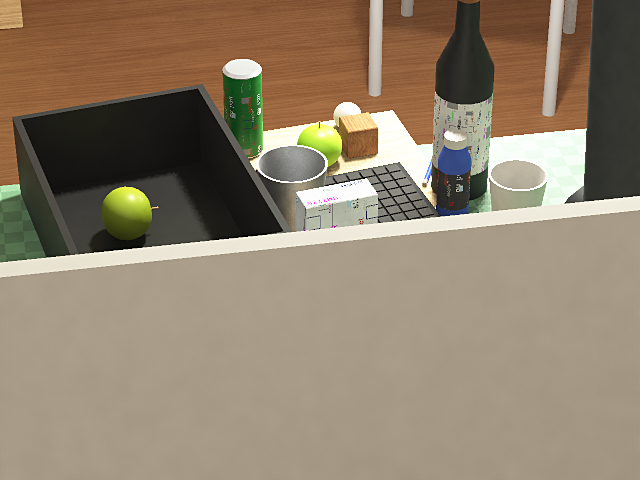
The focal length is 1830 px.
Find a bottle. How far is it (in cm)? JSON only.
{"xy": [453, 175], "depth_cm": 237.0}
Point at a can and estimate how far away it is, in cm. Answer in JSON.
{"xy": [244, 104], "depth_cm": 247.8}
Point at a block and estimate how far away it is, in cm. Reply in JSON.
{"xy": [358, 135], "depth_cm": 251.6}
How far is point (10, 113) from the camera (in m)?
3.910
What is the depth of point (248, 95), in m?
2.471
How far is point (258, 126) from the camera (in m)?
2.510
